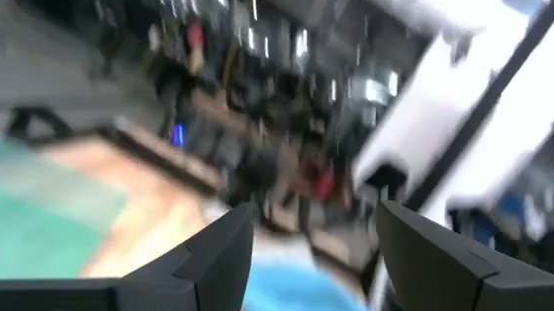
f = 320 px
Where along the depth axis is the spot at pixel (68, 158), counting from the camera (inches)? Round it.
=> Estimated at 23 inches.
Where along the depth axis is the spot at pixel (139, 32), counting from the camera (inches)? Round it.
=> Estimated at 149 inches.
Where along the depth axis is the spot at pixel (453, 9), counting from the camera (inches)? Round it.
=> Estimated at 123 inches.
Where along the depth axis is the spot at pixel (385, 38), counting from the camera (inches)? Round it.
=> Estimated at 139 inches.
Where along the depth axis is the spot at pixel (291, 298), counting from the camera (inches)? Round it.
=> Estimated at 21 inches.
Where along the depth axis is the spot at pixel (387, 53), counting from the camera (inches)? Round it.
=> Estimated at 140 inches.
